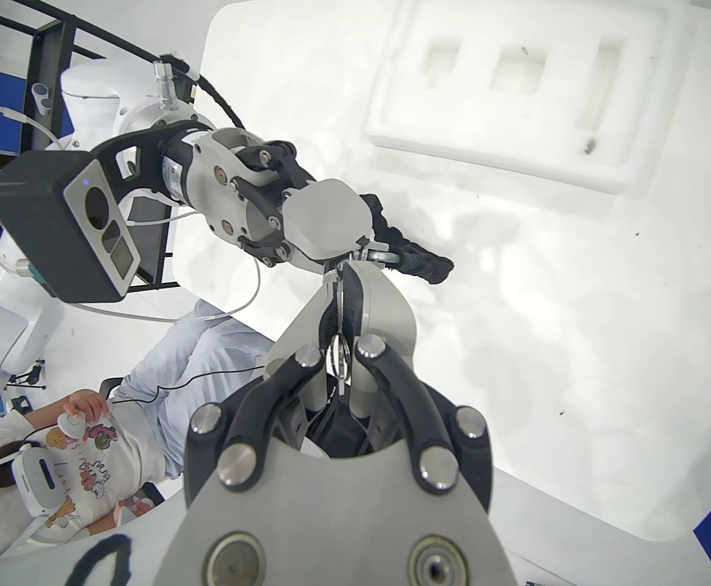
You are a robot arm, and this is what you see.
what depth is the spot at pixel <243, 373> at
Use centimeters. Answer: Close to 78.9 cm.
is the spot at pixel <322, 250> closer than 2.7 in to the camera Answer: No
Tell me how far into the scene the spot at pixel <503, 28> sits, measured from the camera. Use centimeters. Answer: Roughly 27.5 cm from the viewpoint.
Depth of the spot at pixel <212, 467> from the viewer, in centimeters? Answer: The depth is 6.2 cm.
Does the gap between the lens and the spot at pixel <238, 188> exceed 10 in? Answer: No
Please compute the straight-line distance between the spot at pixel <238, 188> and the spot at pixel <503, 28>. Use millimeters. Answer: Approximately 364 mm.
